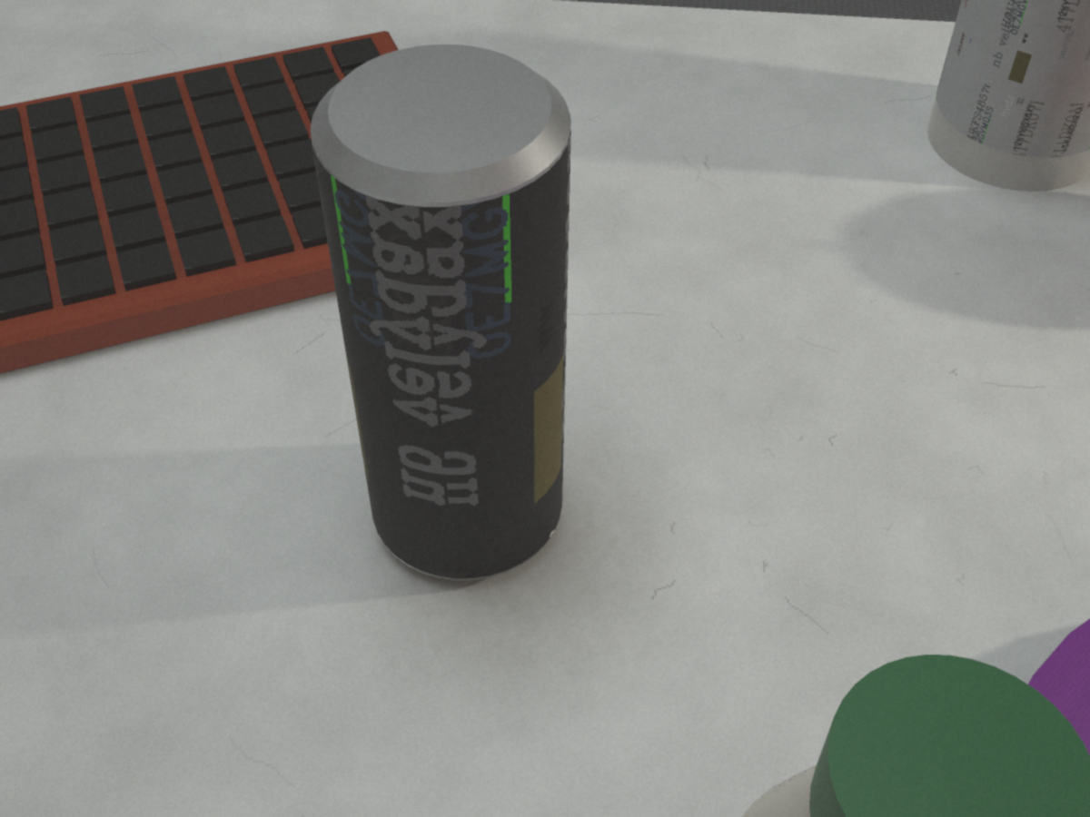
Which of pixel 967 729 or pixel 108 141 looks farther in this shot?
pixel 108 141

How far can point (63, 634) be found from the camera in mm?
322

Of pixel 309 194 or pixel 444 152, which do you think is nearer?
pixel 444 152

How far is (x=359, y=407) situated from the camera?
299 millimetres

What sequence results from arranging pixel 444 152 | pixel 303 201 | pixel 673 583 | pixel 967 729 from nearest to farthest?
pixel 967 729 < pixel 444 152 < pixel 673 583 < pixel 303 201

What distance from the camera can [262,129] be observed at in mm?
443

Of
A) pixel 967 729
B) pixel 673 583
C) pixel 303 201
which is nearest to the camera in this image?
pixel 967 729

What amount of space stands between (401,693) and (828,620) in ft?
0.369

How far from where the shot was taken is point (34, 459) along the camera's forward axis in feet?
1.187

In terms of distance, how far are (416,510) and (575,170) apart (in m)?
0.189

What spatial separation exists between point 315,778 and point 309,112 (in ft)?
0.824

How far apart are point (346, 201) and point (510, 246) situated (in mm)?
33

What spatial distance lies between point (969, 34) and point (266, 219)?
248 mm

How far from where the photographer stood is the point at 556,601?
0.330 meters

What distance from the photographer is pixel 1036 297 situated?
1.346 feet

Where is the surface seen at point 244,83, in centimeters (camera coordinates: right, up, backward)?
(-11.2, 12.1, -46.2)

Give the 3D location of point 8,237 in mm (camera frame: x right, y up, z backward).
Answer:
(-175, 56, -405)

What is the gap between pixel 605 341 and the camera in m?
0.395

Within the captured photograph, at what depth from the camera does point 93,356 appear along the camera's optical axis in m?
0.390

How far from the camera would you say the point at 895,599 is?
0.330 m

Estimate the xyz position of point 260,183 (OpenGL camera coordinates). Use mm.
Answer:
(-97, 76, -422)

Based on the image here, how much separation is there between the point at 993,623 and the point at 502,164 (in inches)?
7.26

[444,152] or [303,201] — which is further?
[303,201]
